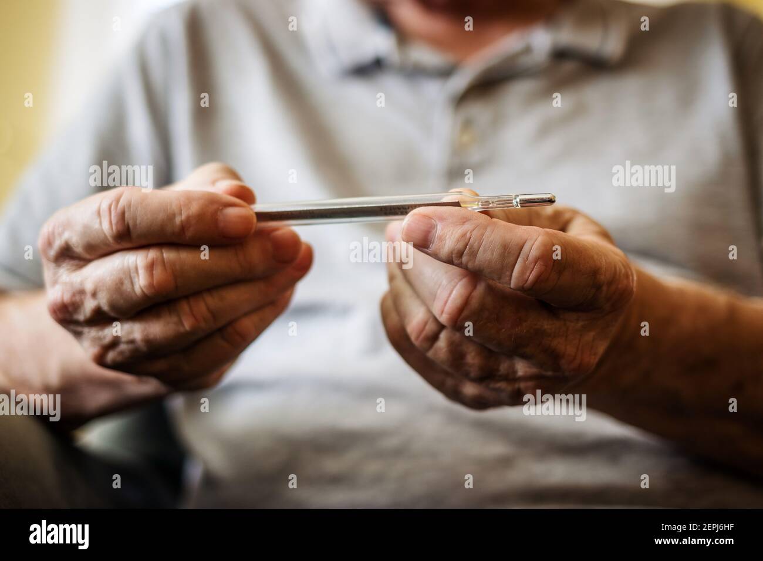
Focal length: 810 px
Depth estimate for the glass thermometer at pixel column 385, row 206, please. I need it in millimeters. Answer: It's about 288 mm away.
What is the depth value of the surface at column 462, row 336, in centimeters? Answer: Estimated at 29.6 cm.
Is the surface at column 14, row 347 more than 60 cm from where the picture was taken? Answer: no
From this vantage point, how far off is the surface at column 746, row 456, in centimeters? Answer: 38.0 cm, roughly.
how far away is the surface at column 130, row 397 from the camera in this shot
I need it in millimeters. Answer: Roughly 390 mm.
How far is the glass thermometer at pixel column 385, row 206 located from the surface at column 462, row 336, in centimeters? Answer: 5.5 cm or so.
